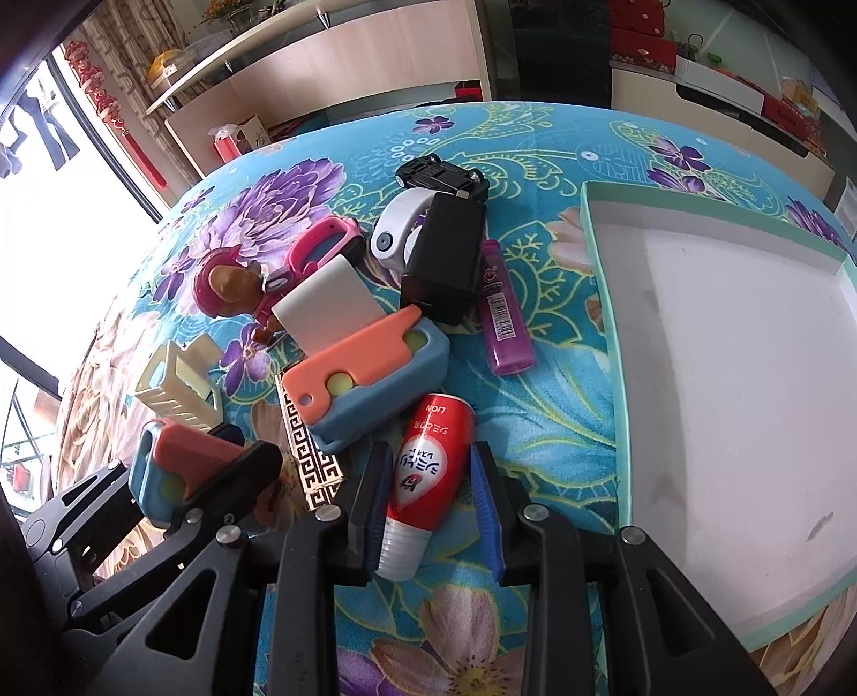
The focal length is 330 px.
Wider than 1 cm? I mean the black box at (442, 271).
yep
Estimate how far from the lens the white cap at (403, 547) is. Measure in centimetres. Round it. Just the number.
11
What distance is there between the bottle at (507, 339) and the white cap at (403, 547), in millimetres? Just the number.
95
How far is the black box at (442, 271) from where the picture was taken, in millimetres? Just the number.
126
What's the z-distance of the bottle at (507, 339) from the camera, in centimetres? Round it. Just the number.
14
